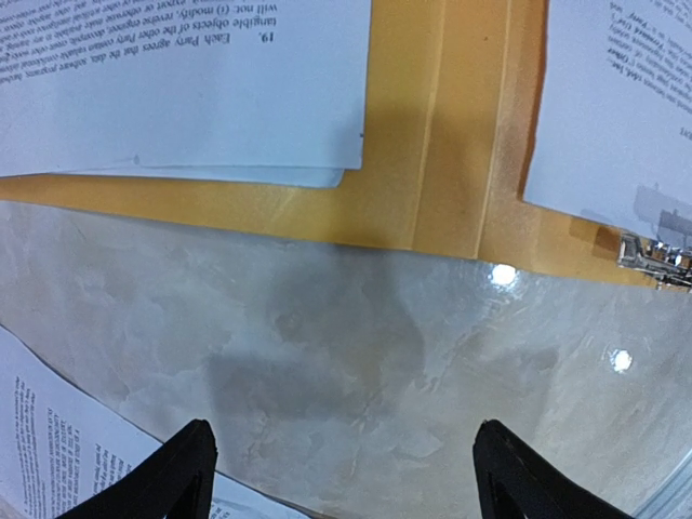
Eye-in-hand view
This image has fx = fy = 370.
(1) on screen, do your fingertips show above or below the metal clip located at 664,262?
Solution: below
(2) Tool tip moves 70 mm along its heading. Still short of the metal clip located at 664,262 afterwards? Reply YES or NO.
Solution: NO
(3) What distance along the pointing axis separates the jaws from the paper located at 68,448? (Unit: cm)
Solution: approximately 2 cm
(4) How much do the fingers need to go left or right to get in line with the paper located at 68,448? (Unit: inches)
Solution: 6 in to the left
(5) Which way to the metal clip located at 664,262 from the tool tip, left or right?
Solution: right
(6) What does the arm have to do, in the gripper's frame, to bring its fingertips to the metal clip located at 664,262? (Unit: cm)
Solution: 12 cm to the right, 4 cm up and 3 cm forward
